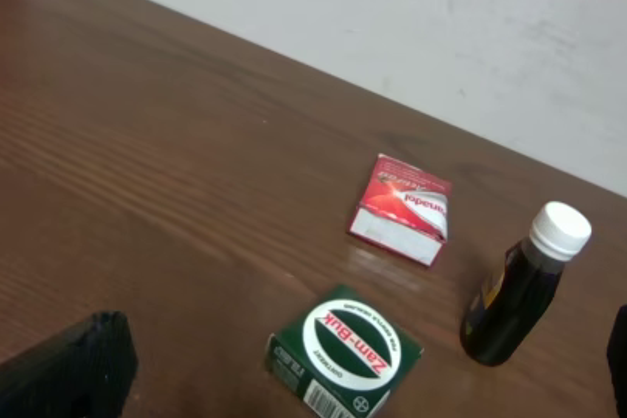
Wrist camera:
### Which edge of the image, left or right, is the gripper closer to than the dark bottle at <513, 301> is?
[1] right [2] left
2

### Pulling a blind down over this picture from the top, which disappears first: the dark bottle at <513, 301> or the white cap at <561, 226>?
[1] the dark bottle [2] the white cap
2

### Would someone who claims the white cap at <561, 226> lies left of the image centre be mistaken?
[1] no [2] yes
2

